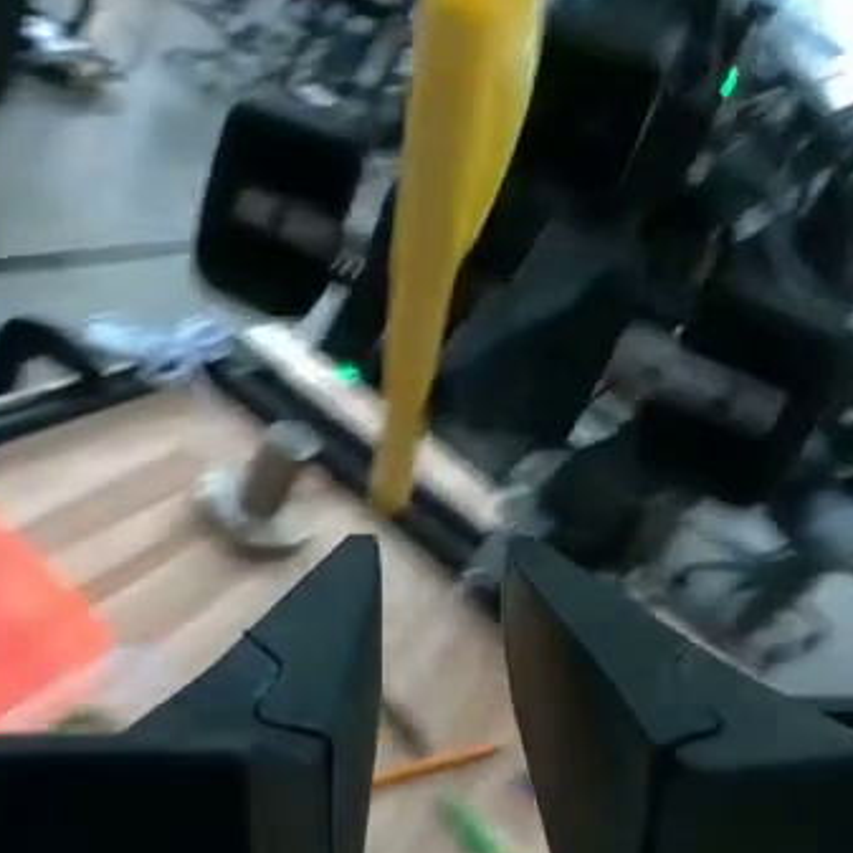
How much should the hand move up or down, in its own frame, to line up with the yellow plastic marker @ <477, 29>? 69 mm up.
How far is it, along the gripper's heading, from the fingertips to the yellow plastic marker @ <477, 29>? Approx. 24 mm.
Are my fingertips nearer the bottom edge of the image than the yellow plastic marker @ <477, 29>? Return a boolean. True.
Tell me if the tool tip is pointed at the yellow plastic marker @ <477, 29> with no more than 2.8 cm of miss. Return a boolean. False
